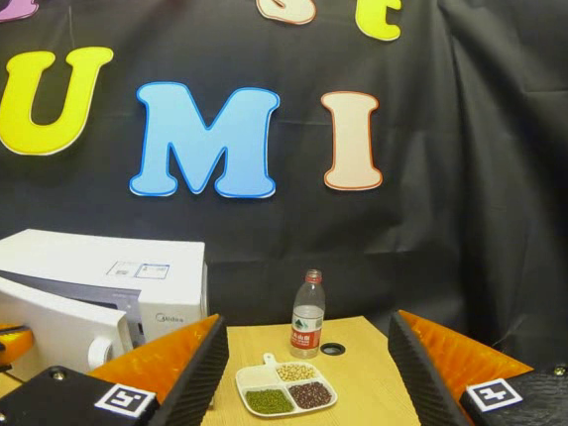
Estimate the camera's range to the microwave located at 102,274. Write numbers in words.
Forty-one centimetres.
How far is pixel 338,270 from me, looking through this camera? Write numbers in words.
Eighty-two centimetres.
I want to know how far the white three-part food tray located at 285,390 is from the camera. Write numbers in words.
Forty-six centimetres.
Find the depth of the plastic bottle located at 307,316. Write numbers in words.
Fifty-eight centimetres.
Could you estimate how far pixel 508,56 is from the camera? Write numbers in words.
Sixty-four centimetres.
